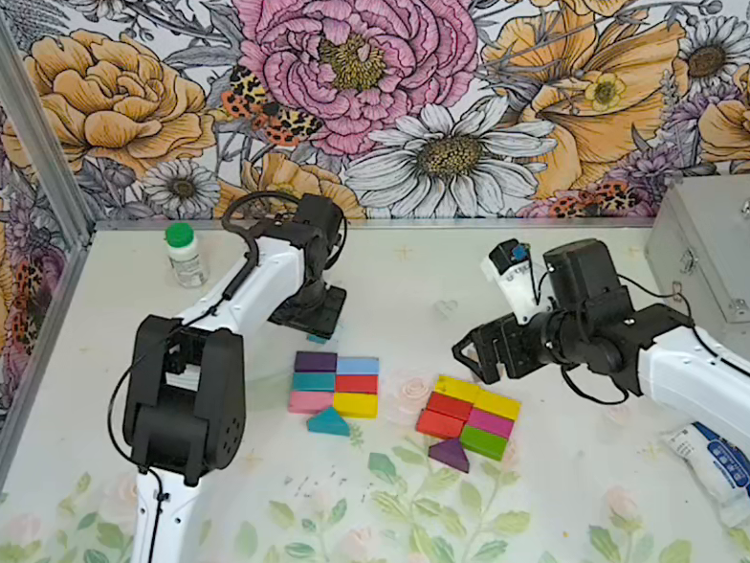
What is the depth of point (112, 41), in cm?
101.4
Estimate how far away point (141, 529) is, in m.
0.65
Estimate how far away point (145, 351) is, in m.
0.63
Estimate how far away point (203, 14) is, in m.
0.98
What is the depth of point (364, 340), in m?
1.09
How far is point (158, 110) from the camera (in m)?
1.10
